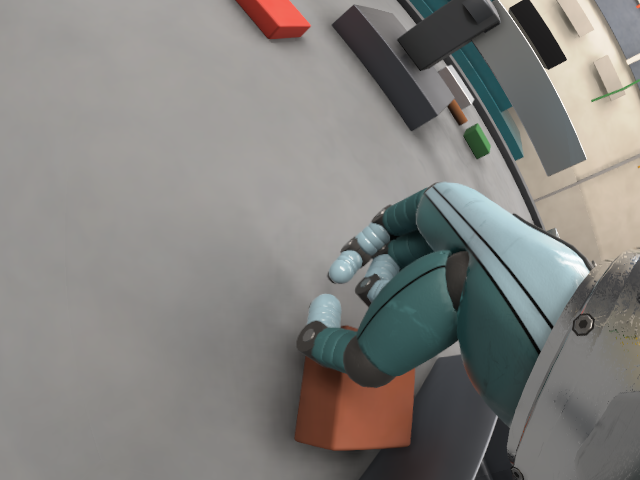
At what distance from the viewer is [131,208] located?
0.127 m

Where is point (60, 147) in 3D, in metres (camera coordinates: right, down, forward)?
(-0.117, -0.042, 0.109)

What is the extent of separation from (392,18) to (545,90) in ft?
0.751

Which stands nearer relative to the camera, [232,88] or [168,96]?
[168,96]

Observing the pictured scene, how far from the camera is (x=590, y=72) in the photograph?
217.6 centimetres

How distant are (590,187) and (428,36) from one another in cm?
386.2

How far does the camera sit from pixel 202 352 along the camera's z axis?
12.9 centimetres

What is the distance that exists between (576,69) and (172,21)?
12.381ft

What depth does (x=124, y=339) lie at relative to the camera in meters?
0.109

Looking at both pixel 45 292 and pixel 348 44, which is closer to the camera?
pixel 45 292

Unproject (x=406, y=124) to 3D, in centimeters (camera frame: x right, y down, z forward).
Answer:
(10.0, -13.3, 34.9)

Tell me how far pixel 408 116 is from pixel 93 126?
31.5cm

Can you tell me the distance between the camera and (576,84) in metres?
2.336

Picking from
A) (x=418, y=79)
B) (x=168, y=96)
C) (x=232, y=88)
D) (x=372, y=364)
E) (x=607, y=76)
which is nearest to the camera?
(x=372, y=364)

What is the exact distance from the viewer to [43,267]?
94 mm

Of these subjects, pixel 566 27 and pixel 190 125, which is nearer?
pixel 190 125

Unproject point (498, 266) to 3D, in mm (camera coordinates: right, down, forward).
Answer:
(39, 6, 64)

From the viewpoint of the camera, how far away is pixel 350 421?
13.1cm

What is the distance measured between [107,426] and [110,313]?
0.149 feet

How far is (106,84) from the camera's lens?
131mm

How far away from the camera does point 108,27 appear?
0.451ft

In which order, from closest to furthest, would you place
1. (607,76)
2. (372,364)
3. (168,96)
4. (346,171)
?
1. (372,364)
2. (168,96)
3. (346,171)
4. (607,76)

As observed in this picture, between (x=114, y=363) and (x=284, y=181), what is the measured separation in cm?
13.7
